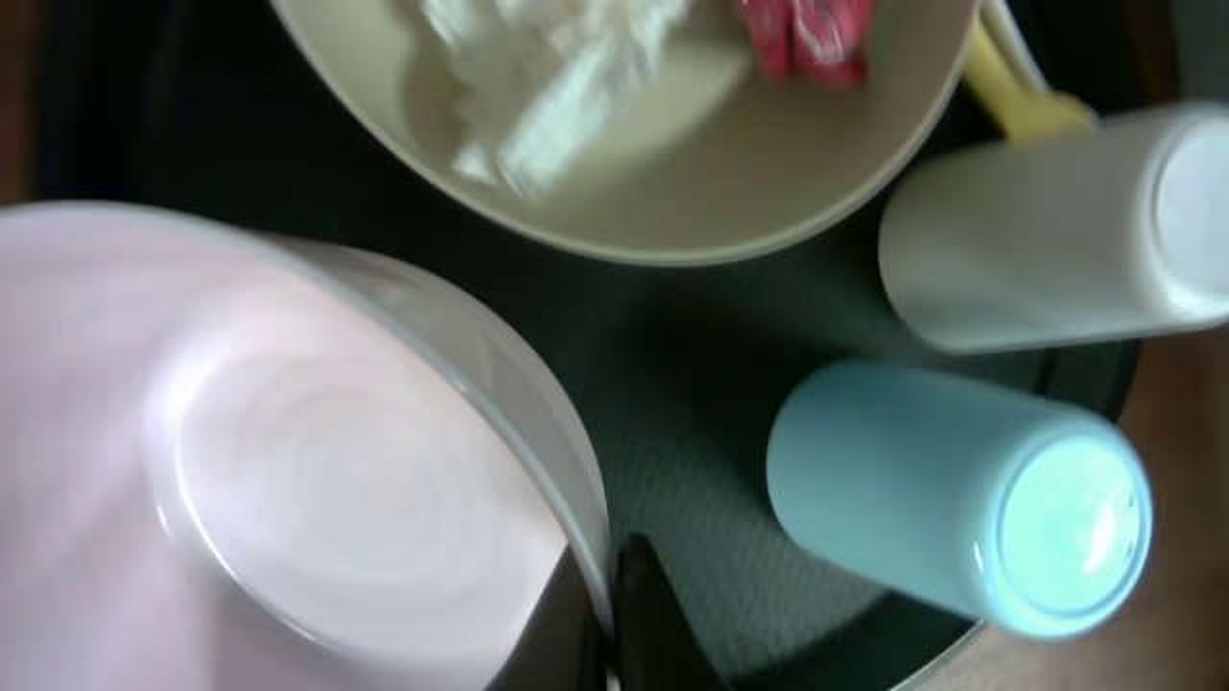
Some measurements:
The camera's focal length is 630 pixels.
Estimate the width of the light blue cup: is it below 30 mm?
=> no
In the photo, is the white tissue wad right or left of the light blue cup?
=> left
On screen, relative to the white tissue wad, is the light blue cup up or down?
=> down
